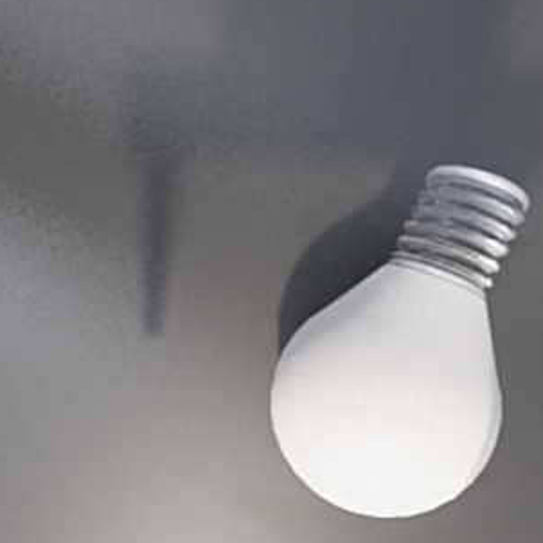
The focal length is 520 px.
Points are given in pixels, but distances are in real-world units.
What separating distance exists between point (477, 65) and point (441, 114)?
0.017 meters

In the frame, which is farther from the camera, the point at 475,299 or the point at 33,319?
the point at 33,319

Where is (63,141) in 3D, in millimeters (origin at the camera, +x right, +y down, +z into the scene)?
(-63, -39, 161)

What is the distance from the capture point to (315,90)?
165 mm

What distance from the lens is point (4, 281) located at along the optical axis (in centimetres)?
15.8

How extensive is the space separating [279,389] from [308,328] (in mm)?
17

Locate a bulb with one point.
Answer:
[405,360]

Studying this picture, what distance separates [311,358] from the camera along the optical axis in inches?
4.66

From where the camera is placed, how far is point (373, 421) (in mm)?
107

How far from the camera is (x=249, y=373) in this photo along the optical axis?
16.0 cm

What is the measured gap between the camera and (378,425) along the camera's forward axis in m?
0.106

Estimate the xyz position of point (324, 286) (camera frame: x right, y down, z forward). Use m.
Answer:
(0.016, 0.005, 0.163)

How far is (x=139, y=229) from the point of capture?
0.161m

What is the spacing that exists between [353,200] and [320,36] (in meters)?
0.048

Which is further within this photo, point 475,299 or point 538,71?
point 538,71

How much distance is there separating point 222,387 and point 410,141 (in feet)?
0.309

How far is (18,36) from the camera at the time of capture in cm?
16.1
